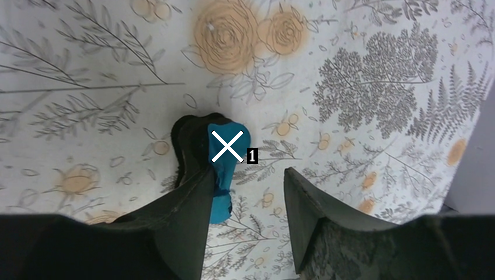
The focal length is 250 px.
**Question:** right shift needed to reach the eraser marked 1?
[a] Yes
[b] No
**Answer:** [b] No

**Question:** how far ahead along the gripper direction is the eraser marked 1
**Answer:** 1.5 cm

